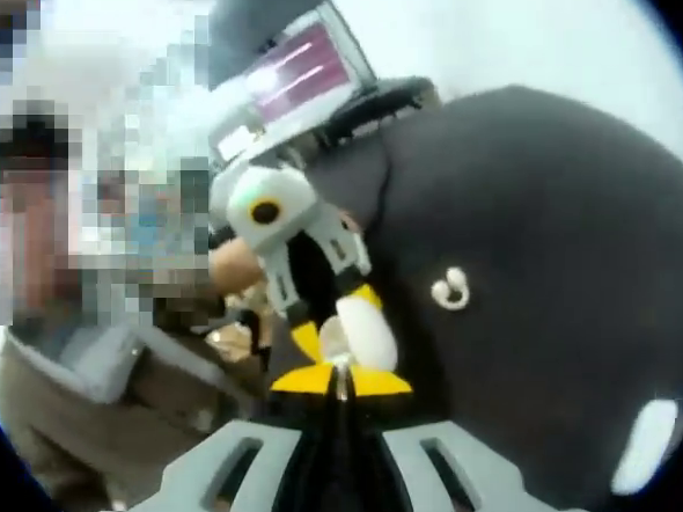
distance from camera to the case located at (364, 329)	13 centimeters
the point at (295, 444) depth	5 centimeters
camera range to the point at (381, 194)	32 centimeters
